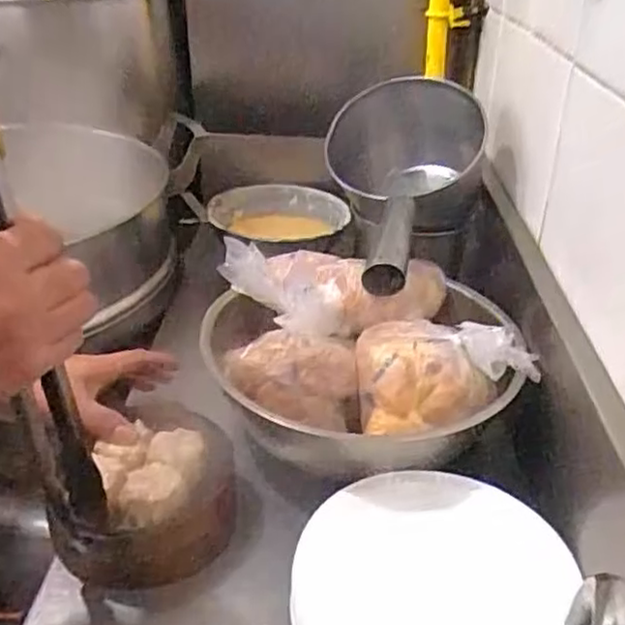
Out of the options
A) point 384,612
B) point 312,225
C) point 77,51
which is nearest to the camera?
point 384,612

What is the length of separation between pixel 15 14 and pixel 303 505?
2.284 feet

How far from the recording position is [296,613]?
0.486 m

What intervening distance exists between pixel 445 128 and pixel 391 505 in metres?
0.516

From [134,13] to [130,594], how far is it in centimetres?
68.2

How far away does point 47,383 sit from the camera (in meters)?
0.459

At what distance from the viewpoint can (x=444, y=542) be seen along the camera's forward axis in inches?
20.72

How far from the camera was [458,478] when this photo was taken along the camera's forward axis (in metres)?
0.561

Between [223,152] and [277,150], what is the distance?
2.94 inches

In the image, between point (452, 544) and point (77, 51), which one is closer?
point (452, 544)

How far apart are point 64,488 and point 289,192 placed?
0.616m

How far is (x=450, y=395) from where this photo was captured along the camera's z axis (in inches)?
22.60

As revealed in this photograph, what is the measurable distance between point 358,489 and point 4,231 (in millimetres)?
322

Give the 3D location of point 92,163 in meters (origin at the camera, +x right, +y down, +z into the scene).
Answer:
(-0.307, -0.208, 0.969)

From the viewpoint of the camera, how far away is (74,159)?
38.40 inches

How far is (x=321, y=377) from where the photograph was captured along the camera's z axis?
1.884 feet

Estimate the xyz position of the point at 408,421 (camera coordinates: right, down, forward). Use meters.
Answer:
(0.079, 0.089, 0.581)

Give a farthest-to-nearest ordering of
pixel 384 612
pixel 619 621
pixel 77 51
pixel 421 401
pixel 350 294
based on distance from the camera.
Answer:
pixel 77 51 → pixel 350 294 → pixel 421 401 → pixel 384 612 → pixel 619 621

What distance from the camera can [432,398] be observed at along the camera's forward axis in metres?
0.571

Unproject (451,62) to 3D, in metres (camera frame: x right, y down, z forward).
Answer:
(0.224, -0.404, 1.110)

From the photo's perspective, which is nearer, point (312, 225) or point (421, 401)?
point (421, 401)

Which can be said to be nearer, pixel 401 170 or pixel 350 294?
pixel 350 294

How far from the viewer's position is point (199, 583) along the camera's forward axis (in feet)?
1.732
